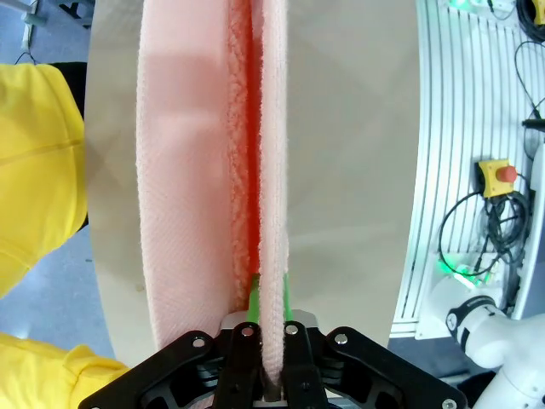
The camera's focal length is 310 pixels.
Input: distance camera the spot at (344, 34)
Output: 17 inches
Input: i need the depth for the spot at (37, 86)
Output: 15 inches
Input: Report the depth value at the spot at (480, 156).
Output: 24 inches
